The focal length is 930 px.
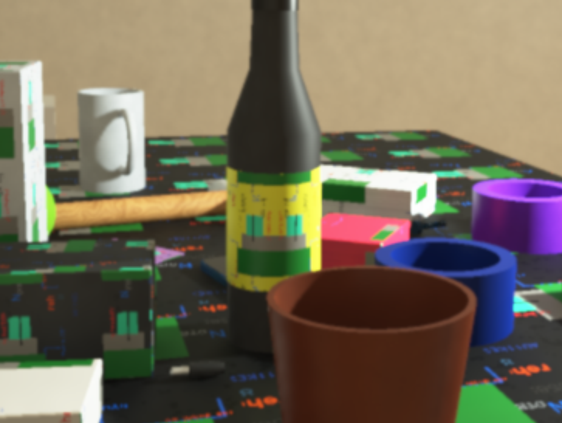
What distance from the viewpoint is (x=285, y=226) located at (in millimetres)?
583

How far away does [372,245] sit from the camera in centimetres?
75.2

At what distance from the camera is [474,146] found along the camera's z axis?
1.414 meters

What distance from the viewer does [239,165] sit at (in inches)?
22.93

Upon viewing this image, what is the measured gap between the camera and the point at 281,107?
572mm

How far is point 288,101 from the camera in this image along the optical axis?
574mm

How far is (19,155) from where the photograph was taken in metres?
0.645

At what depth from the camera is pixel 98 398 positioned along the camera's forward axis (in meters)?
0.508
